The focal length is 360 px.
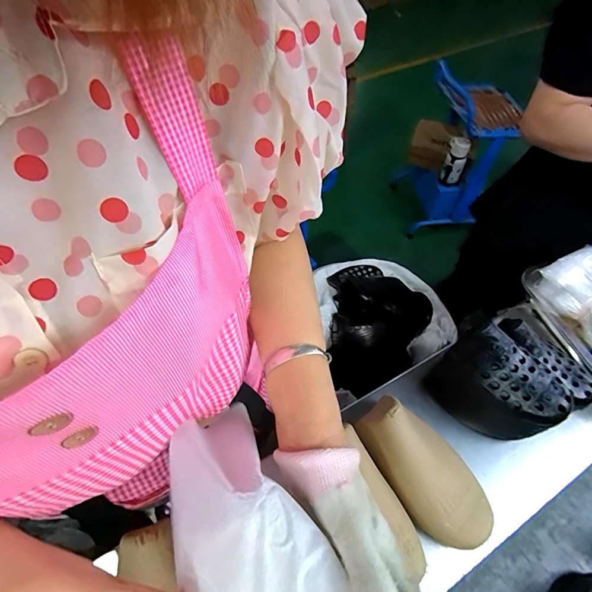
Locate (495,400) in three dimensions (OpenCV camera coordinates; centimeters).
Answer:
(26.0, 13.6, 47.0)

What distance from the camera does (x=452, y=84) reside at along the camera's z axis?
4.308 ft

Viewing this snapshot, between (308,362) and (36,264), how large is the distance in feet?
0.628

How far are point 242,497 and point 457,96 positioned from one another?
1.540 meters

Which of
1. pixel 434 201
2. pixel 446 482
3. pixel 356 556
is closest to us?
pixel 356 556

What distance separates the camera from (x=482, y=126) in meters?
1.305

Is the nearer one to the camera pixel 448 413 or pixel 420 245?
pixel 448 413

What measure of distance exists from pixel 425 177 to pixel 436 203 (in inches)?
5.10

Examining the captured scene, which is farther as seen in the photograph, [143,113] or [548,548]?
[548,548]

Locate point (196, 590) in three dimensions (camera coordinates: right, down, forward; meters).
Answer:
(-0.061, 0.179, 0.219)

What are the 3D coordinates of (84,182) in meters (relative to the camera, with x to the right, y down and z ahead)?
(-0.086, -0.046, 0.147)

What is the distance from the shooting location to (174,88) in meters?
0.167

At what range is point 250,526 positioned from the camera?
215 millimetres

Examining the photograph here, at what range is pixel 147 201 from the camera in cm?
16.7

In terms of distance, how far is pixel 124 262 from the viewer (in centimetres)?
16.4

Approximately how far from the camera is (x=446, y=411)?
1.781 feet

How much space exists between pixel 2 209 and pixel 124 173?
4.8cm

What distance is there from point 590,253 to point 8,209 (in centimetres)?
73.9

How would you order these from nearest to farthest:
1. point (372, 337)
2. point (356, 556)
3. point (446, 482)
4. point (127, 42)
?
point (127, 42)
point (356, 556)
point (446, 482)
point (372, 337)

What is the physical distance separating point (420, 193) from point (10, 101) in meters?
1.715

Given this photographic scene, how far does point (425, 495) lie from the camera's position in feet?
1.405

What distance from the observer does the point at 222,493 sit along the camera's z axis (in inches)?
9.03

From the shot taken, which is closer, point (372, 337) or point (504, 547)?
point (504, 547)
